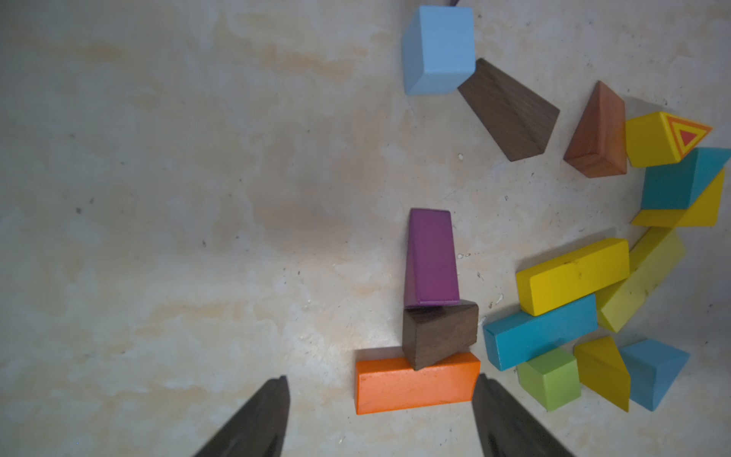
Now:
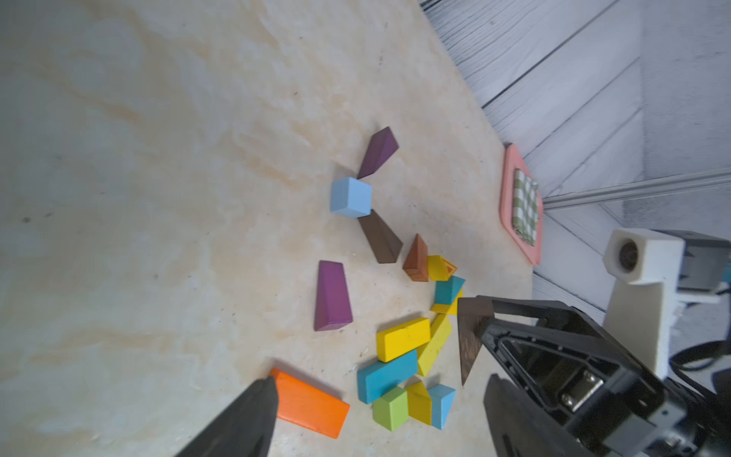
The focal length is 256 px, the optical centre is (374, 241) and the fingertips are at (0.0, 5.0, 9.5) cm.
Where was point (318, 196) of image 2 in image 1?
[381, 74]
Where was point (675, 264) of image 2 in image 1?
out of view
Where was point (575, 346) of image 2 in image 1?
out of view
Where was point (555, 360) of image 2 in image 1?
out of view
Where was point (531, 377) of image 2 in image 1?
out of view
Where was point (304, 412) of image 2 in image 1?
[414, 394]
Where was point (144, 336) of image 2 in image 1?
[214, 306]
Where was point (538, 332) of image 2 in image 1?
out of view
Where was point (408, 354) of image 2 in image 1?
[579, 302]
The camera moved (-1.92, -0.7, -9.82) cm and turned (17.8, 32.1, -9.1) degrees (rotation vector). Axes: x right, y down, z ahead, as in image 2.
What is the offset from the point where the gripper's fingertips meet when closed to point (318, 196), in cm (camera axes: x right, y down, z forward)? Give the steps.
In image 1: (381, 74)
Lens distortion: small
Without the rotation = (381, 74) rotated by (-17.8, -32.1, 9.1) degrees = (255, 151)
Parallax in x = 255 - 318 = -63 px
Pixels from centre = 255 - 374 = -119 px
Depth = (focal length × move right - pixels from centre × move ahead) / parallax = (256 × (-1.92) - (-119) × (-9.82)) / (-63) = (-491.52 - 1168.58) / (-63) = -1660.1 / (-63) = 26.4 cm
Right of the camera ≈ -5.7 cm
Down from the camera ≈ -4.4 cm
Offset = (right, down, depth) - fingertips = (-5.7, -4.4, 26.4) - (0.0, 5.0, 9.5) = (-5.7, -9.4, 16.9) cm
Is that point where the fingertips would close? no
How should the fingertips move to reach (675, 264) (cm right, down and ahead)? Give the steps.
In image 1: out of view, so can't triangulate
Depth by eye ≈ 14.2 cm
Right of the camera ≈ 16.7 cm
Down from the camera ≈ 1.1 cm
Offset = (right, down, depth) - fingertips = (16.7, 1.1, 14.2) - (0.0, 5.0, 9.5) = (16.7, -3.9, 4.7) cm
Is that point where the fingertips would close? no
